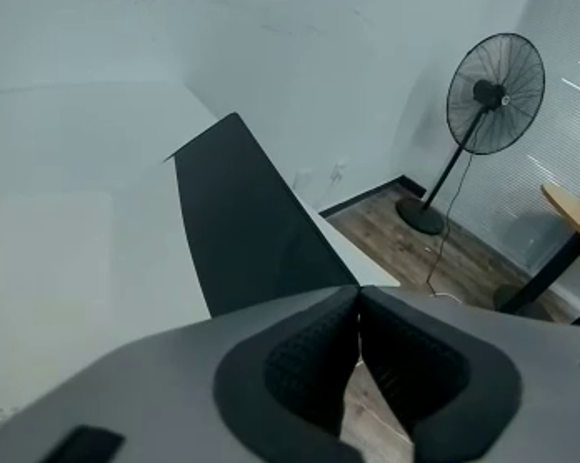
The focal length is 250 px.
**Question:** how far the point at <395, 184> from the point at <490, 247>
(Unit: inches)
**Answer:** It comes to 40.0 in.

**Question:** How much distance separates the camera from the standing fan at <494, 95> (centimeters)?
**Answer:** The camera is 103.5 cm from the standing fan at <494, 95>.

